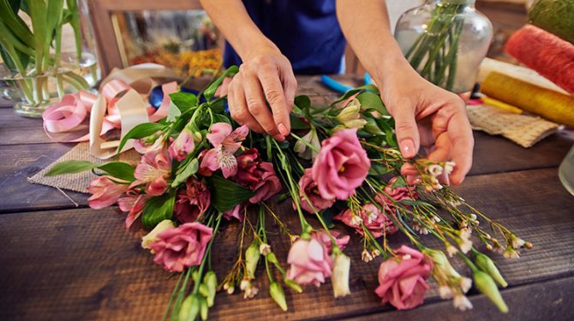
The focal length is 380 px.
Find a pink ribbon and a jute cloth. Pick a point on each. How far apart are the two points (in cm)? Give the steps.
Pink ribbon: at (83, 104), depth ≈ 61.2 cm
Jute cloth: at (82, 176), depth ≈ 49.5 cm
Difference in the image plane ≈ 12.7 cm
Depth difference = 61.2 − 49.5 = 11.7 cm
Distance = √(difference in the image plane² + depth difference²) = √(12.7² + 11.7²) = 17.3 cm
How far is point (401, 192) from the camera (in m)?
0.412
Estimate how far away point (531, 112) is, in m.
0.697
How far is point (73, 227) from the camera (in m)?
0.425
